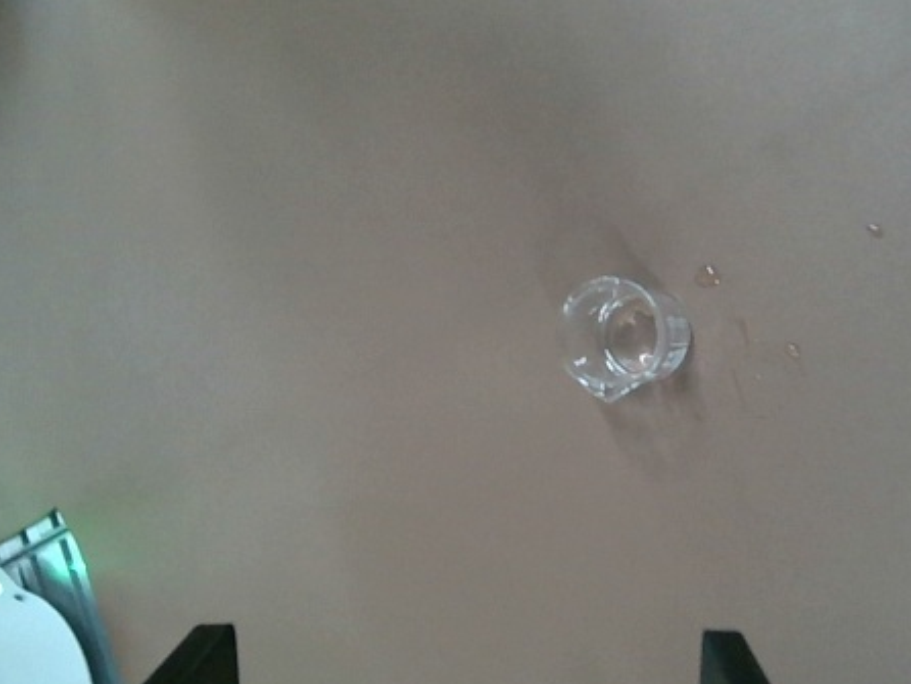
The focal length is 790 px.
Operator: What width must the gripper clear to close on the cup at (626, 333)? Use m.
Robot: 0.062 m
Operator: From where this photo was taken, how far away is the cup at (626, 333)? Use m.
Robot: 0.387 m
